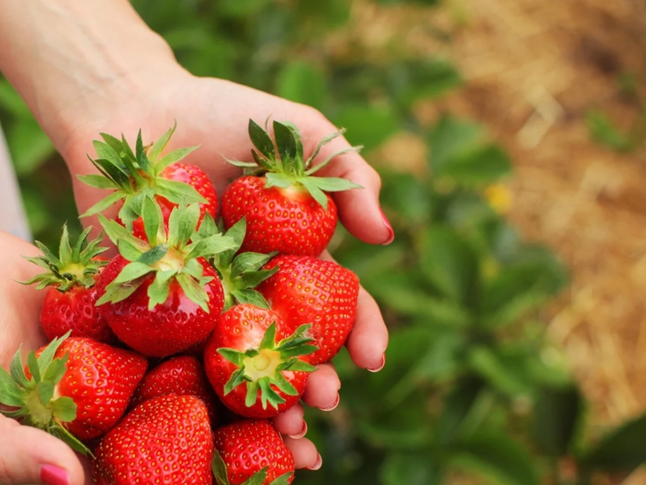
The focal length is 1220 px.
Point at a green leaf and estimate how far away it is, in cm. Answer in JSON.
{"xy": [634, 444], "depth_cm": 70.2}
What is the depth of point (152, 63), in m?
0.559
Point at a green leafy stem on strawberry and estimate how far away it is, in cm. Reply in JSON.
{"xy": [164, 256], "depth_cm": 44.5}
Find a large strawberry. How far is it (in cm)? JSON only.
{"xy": [67, 387], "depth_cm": 44.4}
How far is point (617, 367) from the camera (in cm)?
88.3
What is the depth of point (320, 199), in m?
0.494
